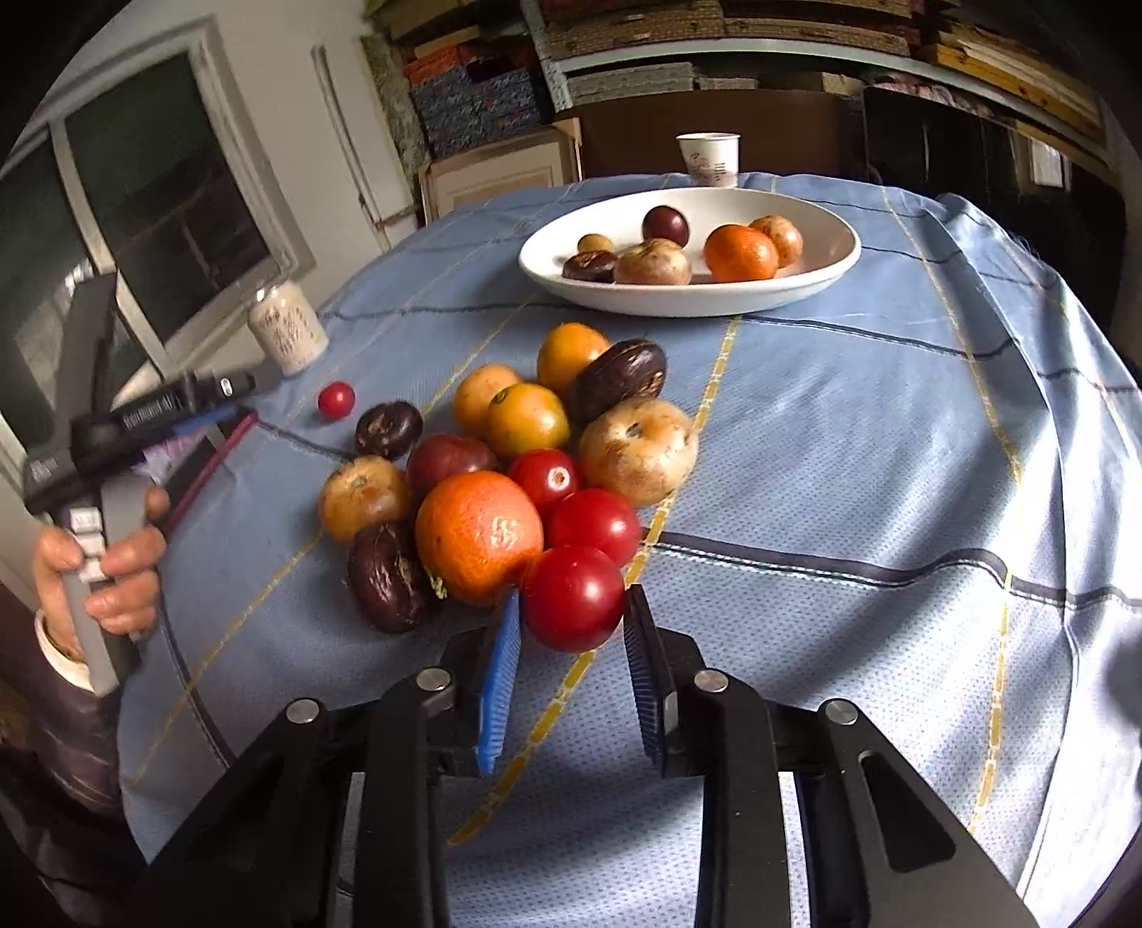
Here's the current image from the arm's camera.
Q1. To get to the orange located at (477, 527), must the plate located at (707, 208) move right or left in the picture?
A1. left

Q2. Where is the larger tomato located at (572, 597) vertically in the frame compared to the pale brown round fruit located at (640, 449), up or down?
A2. down

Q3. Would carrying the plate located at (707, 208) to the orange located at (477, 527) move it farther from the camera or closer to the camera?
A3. closer

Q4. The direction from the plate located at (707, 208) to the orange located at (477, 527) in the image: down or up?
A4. down

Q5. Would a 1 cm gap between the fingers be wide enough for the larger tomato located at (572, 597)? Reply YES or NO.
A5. NO

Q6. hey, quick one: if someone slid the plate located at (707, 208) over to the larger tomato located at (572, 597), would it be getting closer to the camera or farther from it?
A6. closer

